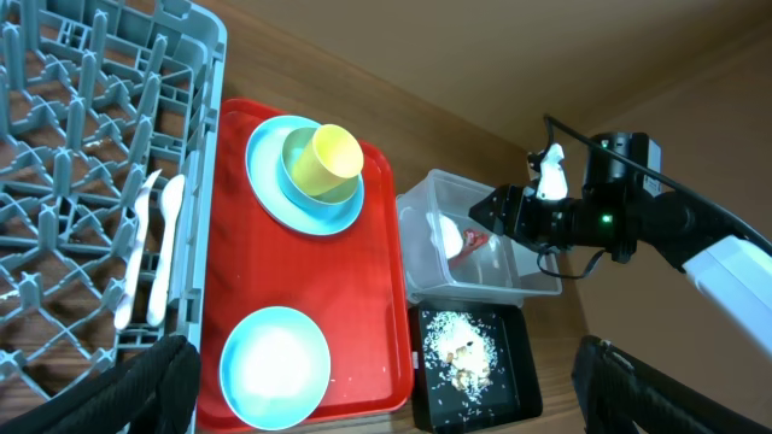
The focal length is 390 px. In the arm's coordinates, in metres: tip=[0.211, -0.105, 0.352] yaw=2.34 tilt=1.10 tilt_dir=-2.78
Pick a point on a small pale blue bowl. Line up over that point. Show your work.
Small pale blue bowl: pixel (274, 361)
Spot straight below the gripper: (136, 406)
Error right in the picture: about 0.118 m
Error up in the picture: about 0.050 m
Picture right, in the arm's axes = (cos(yaw), sin(yaw)) = (cos(2.34), sin(2.34)) = (-0.696, 0.718)
Picture up, in the arm's axes = (-sin(yaw), cos(yaw)) = (-0.718, -0.696)
Move = error right * picture right + error up * picture up = 0.118 * (-0.696, 0.718) + 0.050 * (-0.718, -0.696) = (-0.118, 0.050) m
Goal = tip + move = (0.211, -0.105) + (-0.118, 0.050) = (0.093, -0.055) m
Length of the move = sqrt((-0.118)^2 + 0.050^2) = 0.128 m
Lined up before the move (within 0.02 m)? 0.128 >= 0.02, so no
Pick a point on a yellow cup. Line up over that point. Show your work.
Yellow cup: pixel (331, 162)
Spot straight below the gripper: (136, 406)
Error right in the picture: about 0.122 m
Error up in the picture: about 0.273 m
Picture right, in the arm's axes = (cos(yaw), sin(yaw)) = (cos(2.34), sin(2.34)) = (-0.696, 0.718)
Picture up, in the arm's axes = (-sin(yaw), cos(yaw)) = (-0.718, -0.696)
Move = error right * picture right + error up * picture up = 0.122 * (-0.696, 0.718) + 0.273 * (-0.718, -0.696) = (-0.281, -0.102) m
Goal = tip + move = (0.211, -0.105) + (-0.281, -0.102) = (-0.070, -0.207) m
Length of the move = sqrt((-0.281)^2 + (-0.102)^2) = 0.299 m
Lined up before the move (within 0.02 m)? 0.299 >= 0.02, so no
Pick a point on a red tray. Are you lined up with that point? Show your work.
Red tray: pixel (341, 283)
Spot straight below the gripper: (136, 406)
Error right in the picture: about 0.205 m
Error up in the picture: about 0.161 m
Picture right, in the arm's axes = (cos(yaw), sin(yaw)) = (cos(2.34), sin(2.34)) = (-0.696, 0.718)
Picture up, in the arm's axes = (-sin(yaw), cos(yaw)) = (-0.718, -0.696)
Move = error right * picture right + error up * picture up = 0.205 * (-0.696, 0.718) + 0.161 * (-0.718, -0.696) = (-0.258, 0.035) m
Goal = tip + move = (0.211, -0.105) + (-0.258, 0.035) = (-0.047, -0.070) m
Length of the move = sqrt((-0.258)^2 + 0.035^2) = 0.260 m
Lined up (within 0.02 m)? 0.260 >= 0.02, so no
